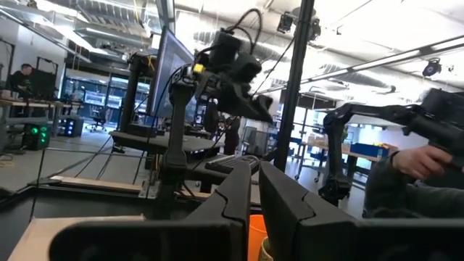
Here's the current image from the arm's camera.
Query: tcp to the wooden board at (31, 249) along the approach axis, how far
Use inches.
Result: That'd be 7.3 inches.
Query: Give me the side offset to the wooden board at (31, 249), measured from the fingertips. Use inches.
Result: Close to 13.0 inches to the left.
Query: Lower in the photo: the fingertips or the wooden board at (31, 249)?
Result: In the photo, the wooden board at (31, 249) appears lower than the fingertips.
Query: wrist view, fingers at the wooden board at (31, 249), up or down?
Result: Should be down.
